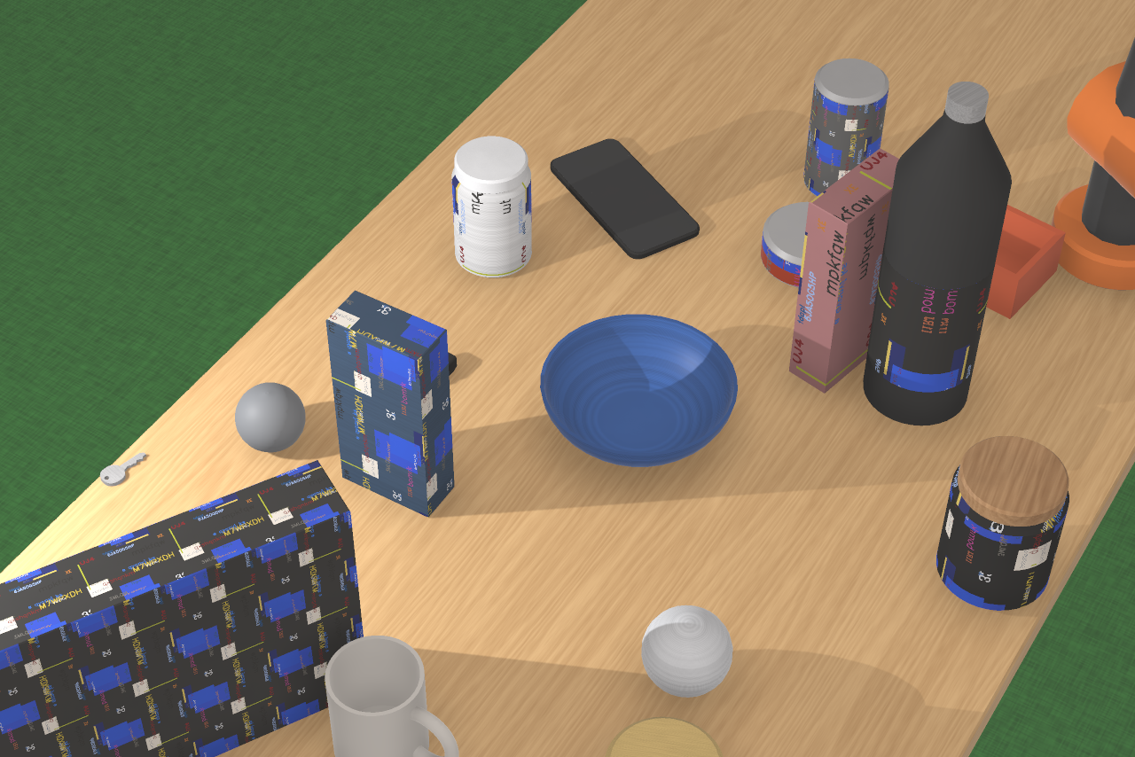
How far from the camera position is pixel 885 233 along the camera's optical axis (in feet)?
5.519

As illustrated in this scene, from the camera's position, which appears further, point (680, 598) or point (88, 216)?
point (88, 216)

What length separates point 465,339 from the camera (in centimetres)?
179.9

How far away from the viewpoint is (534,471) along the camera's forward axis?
66.67 inches

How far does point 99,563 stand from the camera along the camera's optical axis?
136.4 centimetres

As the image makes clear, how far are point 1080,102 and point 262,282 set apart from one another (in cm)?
149.8

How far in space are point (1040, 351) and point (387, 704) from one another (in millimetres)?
653

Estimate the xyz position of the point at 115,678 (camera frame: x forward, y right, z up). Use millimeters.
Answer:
(1387, -299, -199)

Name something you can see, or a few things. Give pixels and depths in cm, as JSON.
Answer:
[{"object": "phone", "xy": [624, 199], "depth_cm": 191.6}, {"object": "mug", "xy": [381, 688], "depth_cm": 151.2}]

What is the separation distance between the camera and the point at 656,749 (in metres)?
1.465

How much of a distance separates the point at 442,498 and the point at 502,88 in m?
0.535

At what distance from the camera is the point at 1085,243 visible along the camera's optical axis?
1838 millimetres

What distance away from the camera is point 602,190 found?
192.4 centimetres

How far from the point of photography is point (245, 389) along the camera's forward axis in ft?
5.759

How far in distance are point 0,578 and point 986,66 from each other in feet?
3.519

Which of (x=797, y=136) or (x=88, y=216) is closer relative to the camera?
(x=797, y=136)

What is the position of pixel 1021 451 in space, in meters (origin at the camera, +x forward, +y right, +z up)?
(1.558, 0.338, -0.054)
